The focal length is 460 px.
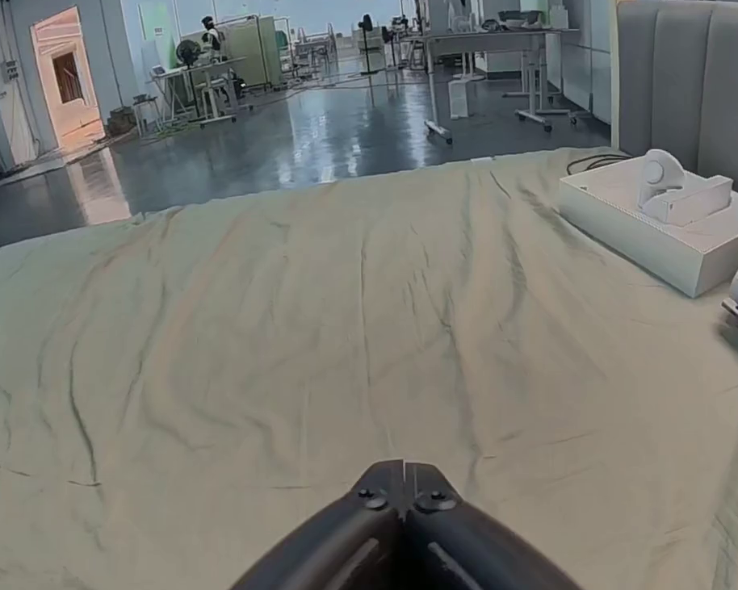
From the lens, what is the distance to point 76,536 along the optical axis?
31.4 centimetres

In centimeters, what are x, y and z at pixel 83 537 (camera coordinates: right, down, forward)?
(-24.7, 20.8, 31.3)

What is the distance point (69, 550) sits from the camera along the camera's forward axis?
0.301m

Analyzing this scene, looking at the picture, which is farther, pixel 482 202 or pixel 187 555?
pixel 482 202

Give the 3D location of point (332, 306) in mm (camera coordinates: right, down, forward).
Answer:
(-45, 14, 567)

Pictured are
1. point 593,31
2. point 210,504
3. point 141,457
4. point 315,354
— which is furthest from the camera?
point 593,31

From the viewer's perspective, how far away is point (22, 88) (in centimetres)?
558.4

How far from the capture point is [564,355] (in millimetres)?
428

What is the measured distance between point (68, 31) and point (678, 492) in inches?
329.14

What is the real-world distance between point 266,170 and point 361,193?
8.169 ft

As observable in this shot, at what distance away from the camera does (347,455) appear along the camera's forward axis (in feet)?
1.223

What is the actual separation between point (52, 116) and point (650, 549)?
8245 mm

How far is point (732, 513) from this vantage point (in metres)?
0.243

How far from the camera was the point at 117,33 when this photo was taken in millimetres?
5472

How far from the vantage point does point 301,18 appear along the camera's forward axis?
5.958 meters

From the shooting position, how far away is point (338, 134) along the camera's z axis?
3761 millimetres

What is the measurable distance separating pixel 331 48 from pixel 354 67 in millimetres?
455

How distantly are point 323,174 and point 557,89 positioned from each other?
2.897m

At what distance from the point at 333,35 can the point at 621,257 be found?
661.6 centimetres

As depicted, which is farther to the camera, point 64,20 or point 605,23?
point 64,20

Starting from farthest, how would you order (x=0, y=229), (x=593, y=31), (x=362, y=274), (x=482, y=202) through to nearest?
1. (x=0, y=229)
2. (x=593, y=31)
3. (x=482, y=202)
4. (x=362, y=274)

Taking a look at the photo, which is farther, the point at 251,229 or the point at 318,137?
the point at 318,137

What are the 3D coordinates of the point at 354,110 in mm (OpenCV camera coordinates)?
(-171, -1908, 4510)
